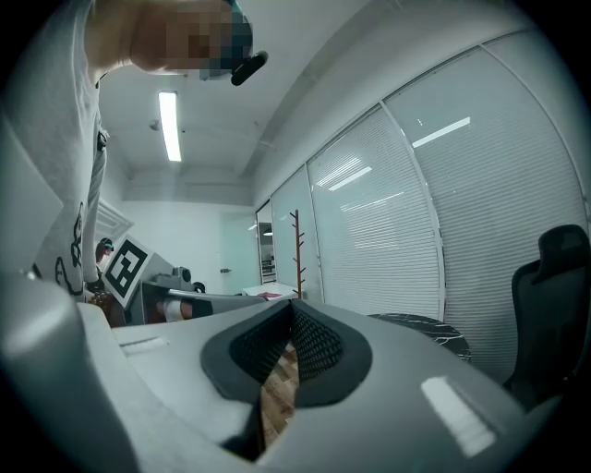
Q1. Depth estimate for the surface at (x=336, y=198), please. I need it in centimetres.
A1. 161 cm from the camera.

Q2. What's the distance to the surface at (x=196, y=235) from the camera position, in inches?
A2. 120 in or so.

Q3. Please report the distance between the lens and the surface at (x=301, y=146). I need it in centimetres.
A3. 215 cm from the camera.

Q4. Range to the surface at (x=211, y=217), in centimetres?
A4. Approximately 334 cm.

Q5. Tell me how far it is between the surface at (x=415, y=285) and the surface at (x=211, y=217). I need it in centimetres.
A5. Best guess: 408 cm.

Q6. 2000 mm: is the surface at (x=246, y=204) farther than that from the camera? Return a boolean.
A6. true

